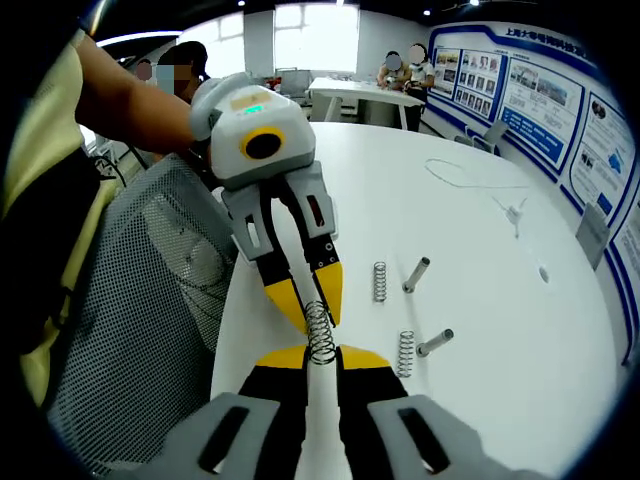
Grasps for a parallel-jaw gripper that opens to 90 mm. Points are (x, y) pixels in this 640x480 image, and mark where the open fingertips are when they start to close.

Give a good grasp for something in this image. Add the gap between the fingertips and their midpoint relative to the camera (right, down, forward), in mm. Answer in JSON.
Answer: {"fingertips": [[415, 338], [450, 349]], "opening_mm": 43, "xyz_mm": [111, 98, 178]}

